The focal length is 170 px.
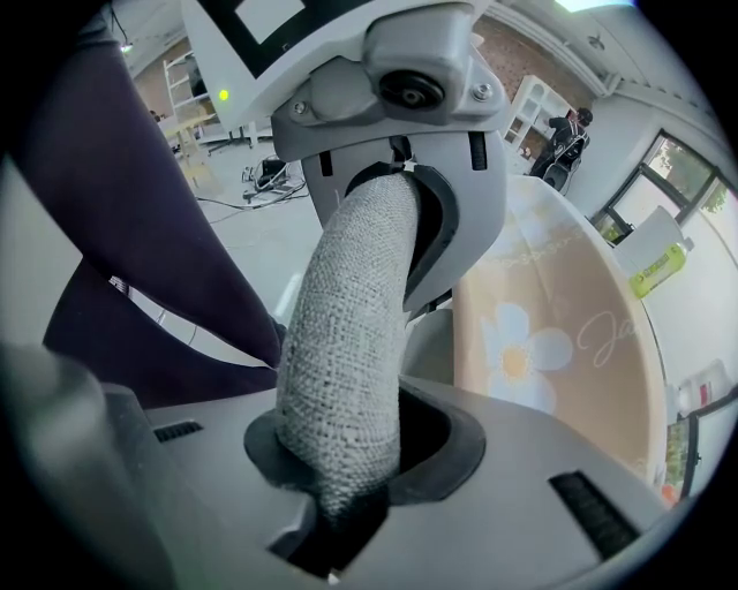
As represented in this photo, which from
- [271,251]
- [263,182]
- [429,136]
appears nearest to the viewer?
[429,136]

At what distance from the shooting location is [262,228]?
1075 mm

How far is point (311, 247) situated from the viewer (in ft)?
3.44

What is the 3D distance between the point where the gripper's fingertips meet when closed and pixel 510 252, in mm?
311

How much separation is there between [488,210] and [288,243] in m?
1.16

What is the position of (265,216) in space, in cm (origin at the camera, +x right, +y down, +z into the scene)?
(-78.0, -56.5, 112.6)

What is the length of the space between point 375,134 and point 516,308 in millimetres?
285

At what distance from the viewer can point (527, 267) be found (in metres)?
0.23

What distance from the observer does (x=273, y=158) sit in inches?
54.02

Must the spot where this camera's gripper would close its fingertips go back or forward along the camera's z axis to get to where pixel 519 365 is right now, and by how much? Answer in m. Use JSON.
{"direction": "forward", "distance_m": 0.079}

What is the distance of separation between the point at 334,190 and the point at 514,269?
0.30m

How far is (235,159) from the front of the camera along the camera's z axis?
1526 millimetres

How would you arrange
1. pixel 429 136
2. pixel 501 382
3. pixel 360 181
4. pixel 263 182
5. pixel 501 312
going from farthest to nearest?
1. pixel 263 182
2. pixel 501 312
3. pixel 501 382
4. pixel 360 181
5. pixel 429 136

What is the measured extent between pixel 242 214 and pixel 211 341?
0.97 meters

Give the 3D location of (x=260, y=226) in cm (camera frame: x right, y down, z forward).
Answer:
(-78.9, -46.6, 108.1)

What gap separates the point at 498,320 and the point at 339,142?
10.99 inches

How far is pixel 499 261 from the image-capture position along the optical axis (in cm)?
24.9

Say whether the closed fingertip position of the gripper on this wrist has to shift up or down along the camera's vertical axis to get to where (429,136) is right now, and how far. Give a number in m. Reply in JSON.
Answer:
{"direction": "up", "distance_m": 0.126}

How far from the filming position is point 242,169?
1.40 meters

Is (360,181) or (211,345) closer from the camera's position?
(360,181)

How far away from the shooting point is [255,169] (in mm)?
1346

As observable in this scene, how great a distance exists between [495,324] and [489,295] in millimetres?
45

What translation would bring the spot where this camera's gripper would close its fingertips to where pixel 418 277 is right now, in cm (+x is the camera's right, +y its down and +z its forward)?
(3.9, -6.2, 0.7)

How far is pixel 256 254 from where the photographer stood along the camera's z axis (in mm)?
986

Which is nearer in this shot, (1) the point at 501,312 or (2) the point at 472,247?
(2) the point at 472,247

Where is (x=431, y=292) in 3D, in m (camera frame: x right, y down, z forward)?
(0.044, 0.001, 0.118)

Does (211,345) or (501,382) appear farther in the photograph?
(211,345)
